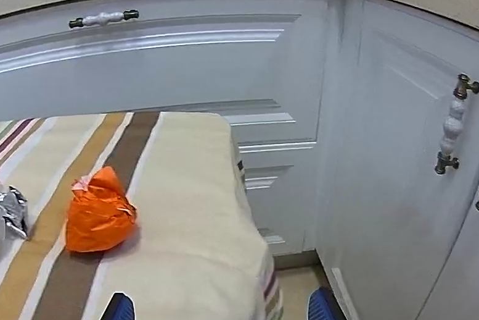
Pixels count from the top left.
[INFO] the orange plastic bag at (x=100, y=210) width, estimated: 4.1 cm.
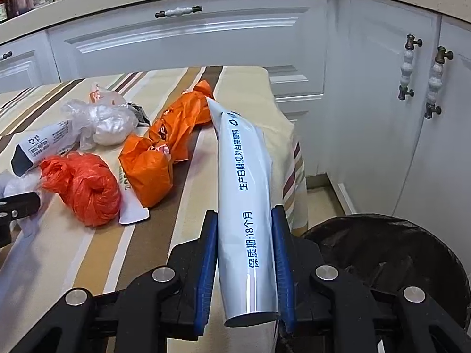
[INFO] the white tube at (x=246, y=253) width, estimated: 2.0 cm.
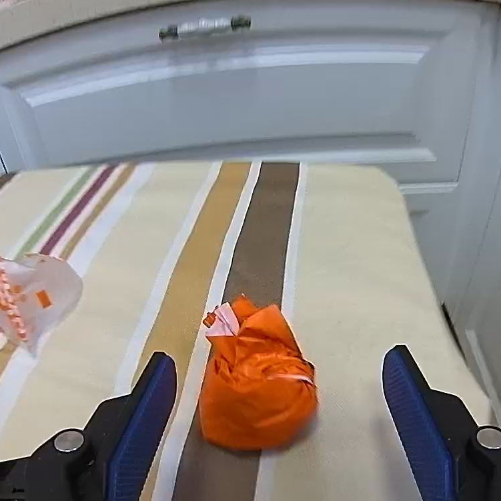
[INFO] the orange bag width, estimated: 3.8 cm.
